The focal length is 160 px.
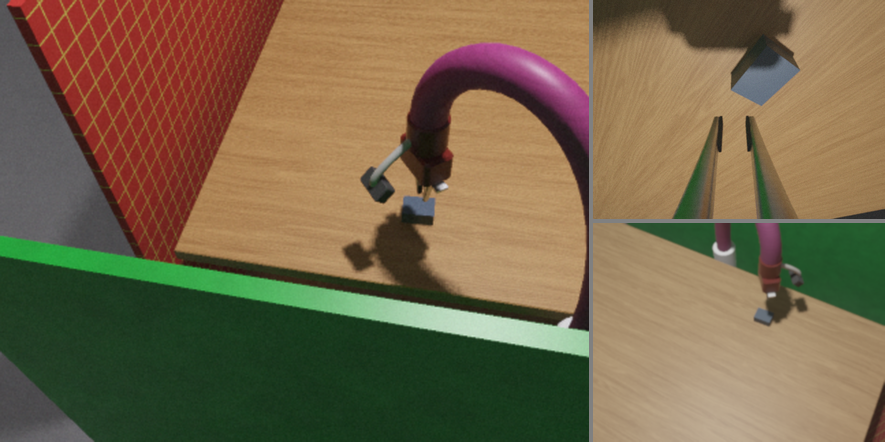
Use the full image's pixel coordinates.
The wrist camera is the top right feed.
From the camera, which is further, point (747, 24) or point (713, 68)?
point (713, 68)

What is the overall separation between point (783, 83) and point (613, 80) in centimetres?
20.2

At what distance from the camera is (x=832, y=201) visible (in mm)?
591

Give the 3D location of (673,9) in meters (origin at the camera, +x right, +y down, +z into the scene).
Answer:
(-0.059, -0.090, 0.142)

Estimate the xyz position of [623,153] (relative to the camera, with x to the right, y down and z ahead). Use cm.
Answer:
(-23.3, 8.9, 31.9)

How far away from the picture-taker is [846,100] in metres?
0.226

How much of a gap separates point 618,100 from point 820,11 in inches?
10.43

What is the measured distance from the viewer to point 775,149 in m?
0.318

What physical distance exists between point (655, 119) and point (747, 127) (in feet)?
0.668

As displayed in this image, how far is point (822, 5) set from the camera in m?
0.142

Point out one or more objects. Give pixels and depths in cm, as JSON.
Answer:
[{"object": "block", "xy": [764, 72], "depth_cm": 15.7}]

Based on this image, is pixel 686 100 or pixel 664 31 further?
pixel 686 100

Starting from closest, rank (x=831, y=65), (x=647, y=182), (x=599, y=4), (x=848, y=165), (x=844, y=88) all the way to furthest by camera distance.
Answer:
(x=599, y=4) → (x=831, y=65) → (x=844, y=88) → (x=848, y=165) → (x=647, y=182)

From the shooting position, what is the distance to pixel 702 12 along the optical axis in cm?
14.4

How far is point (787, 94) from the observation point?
21.5cm

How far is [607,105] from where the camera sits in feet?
0.738

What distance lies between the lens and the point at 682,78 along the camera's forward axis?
19.4cm

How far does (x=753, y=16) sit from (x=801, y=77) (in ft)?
0.305
